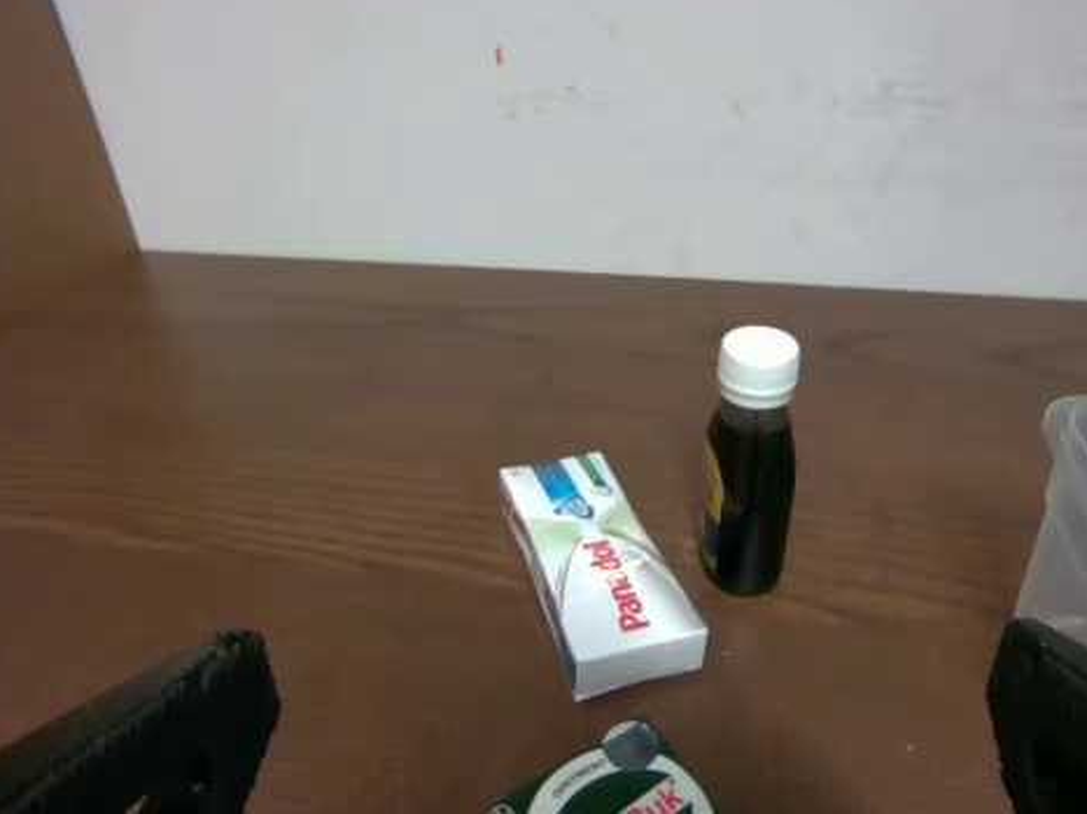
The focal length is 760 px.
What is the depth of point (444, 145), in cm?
56.4
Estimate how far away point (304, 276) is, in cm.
62.0
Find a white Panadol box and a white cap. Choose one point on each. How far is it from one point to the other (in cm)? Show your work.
White Panadol box: at (621, 616), depth ≈ 27.6 cm
White cap: at (761, 351), depth ≈ 27.6 cm
Difference in the image plane ≈ 10.9 cm
Depth difference = 27.6 − 27.6 = 0.0 cm
Straight-line distance = √(difference in the image plane² + depth difference²) = √(10.9² + 0.0²) = 10.9 cm
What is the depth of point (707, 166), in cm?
54.6
